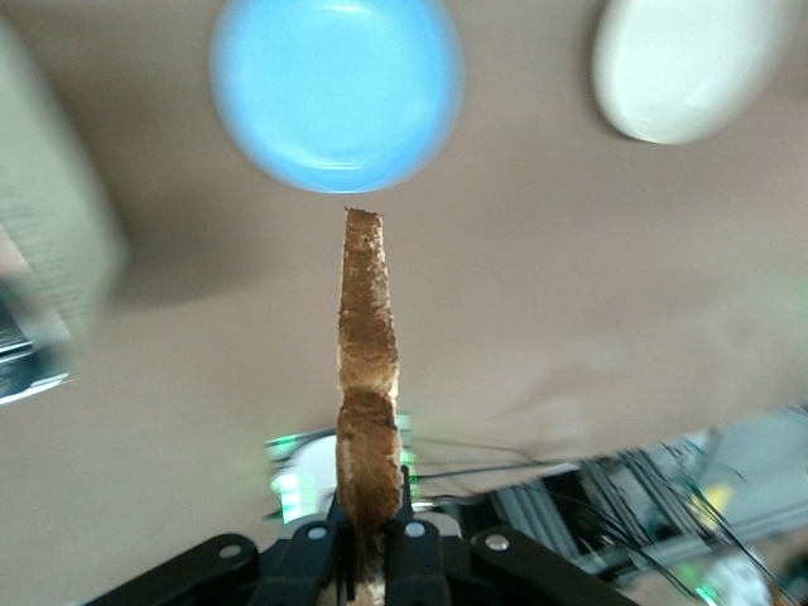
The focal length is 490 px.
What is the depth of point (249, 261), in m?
0.527
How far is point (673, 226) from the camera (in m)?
0.649
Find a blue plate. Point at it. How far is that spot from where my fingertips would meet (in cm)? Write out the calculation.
Where the fingertips would meet: at (377, 493), depth ≈ 16.4 cm
Blue plate: at (337, 94), depth ≈ 44.5 cm
Ahead = object depth - fingertip depth = 44.5 - 16.4 = 28.1 cm
Right of the fingertips ≈ -5.4 cm
Down from the fingertips ≈ -25.8 cm
Straight-line distance = √(ahead² + right² + down²) = √(28.1² + (-5.4)² + (-25.8)²) = 38.5 cm
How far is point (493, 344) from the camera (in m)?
0.691
